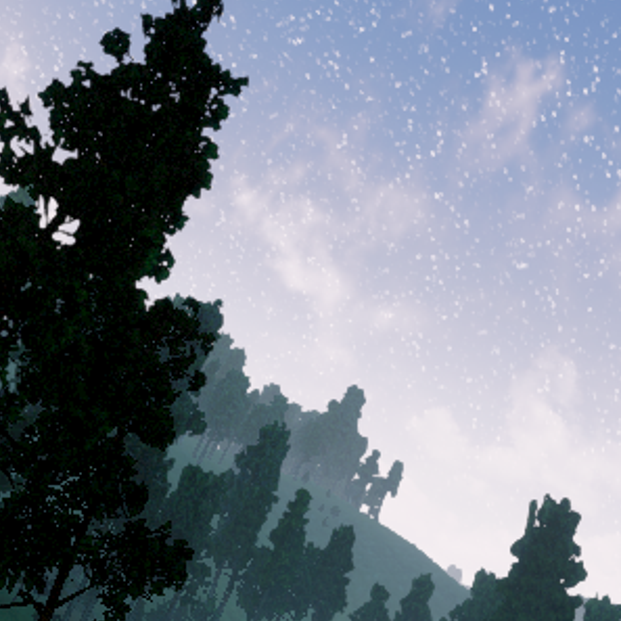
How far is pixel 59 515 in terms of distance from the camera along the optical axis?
28.6 m

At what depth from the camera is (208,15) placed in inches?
1286

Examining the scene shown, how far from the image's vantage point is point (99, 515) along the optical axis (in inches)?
1180

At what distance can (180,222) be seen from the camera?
35.2 m

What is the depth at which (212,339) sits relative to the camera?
36326 millimetres
